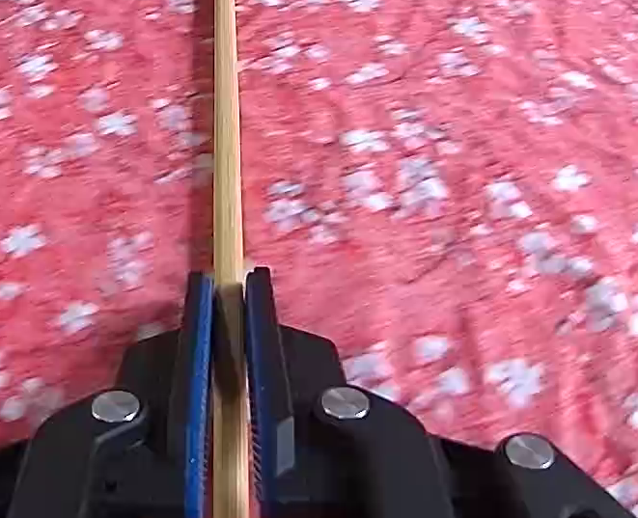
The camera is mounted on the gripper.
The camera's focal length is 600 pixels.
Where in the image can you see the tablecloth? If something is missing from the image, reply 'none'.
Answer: (618, 141)
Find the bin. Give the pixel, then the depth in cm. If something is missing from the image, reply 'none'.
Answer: none
